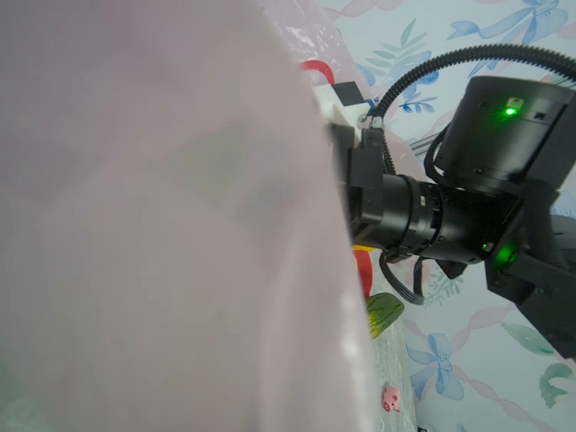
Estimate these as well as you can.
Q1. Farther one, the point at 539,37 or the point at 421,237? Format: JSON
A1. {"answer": "point at 539,37"}

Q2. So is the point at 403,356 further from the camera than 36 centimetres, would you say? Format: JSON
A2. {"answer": true}

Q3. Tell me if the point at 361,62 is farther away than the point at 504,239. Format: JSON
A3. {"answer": true}

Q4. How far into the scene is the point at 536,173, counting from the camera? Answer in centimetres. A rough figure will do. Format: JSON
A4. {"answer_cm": 14}

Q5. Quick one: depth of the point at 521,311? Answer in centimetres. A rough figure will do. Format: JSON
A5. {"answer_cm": 14}

